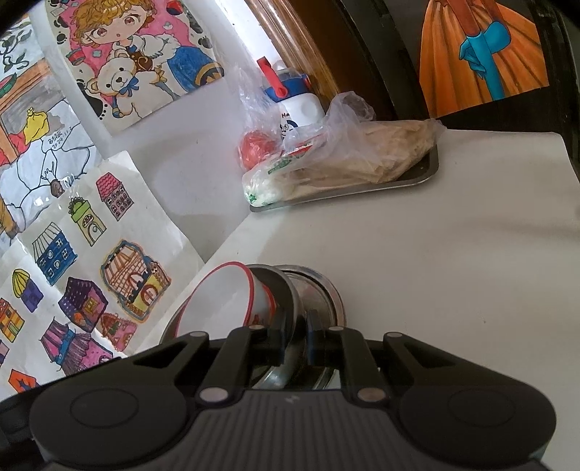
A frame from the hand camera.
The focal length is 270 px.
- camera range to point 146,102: 32 cm
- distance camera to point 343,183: 34 cm
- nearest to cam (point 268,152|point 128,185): Point 128,185
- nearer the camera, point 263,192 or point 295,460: Point 295,460
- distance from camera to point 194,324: 18 cm
